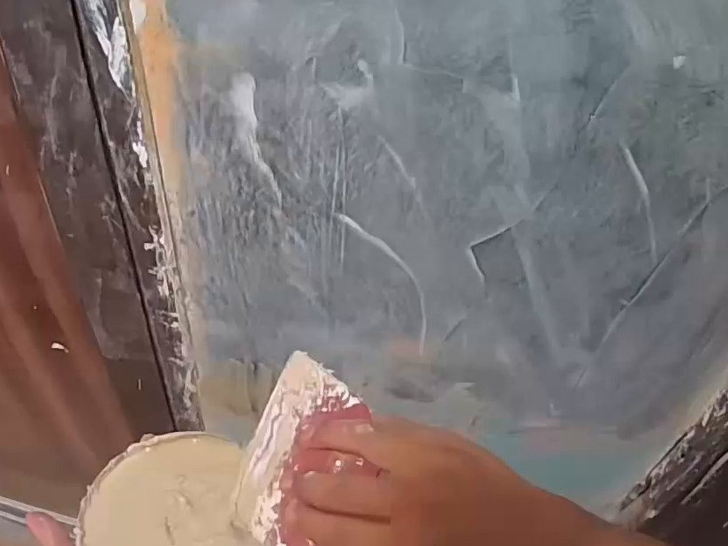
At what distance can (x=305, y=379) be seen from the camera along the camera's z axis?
1.128 ft

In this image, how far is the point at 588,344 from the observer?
1.543 feet

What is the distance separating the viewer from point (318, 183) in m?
0.383

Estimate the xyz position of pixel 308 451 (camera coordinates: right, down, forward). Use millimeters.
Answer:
(-30, 104, 306)

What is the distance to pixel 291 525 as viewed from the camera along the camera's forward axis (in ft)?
0.953

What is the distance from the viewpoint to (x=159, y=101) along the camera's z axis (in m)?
0.341

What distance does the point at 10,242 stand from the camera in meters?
0.778

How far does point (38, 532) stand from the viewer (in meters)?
0.284

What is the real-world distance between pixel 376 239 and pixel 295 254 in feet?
0.217

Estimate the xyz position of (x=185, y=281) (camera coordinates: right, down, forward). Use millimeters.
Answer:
(-154, 7, 453)

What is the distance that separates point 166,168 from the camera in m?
0.376

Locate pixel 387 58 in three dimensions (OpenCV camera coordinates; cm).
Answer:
(2.1, -13.2, 32.1)

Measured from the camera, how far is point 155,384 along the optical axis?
0.570 meters

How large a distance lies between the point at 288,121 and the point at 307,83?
32mm
